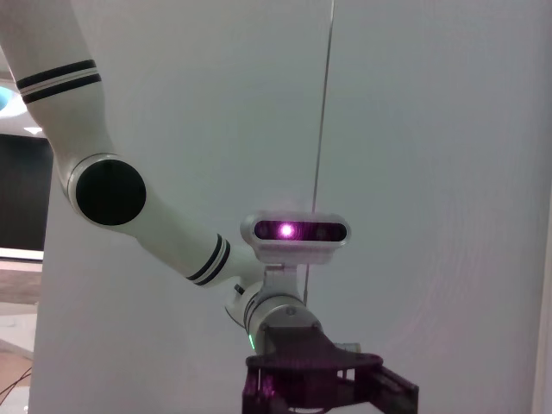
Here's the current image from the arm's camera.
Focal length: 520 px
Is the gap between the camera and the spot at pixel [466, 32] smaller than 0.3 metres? no
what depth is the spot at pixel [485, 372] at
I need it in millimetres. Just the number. 806
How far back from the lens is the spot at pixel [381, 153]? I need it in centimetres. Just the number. 77.0
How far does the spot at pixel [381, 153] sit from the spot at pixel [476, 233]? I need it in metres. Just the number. 0.191
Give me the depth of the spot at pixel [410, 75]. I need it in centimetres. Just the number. 76.9
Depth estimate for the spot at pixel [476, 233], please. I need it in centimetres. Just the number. 79.5
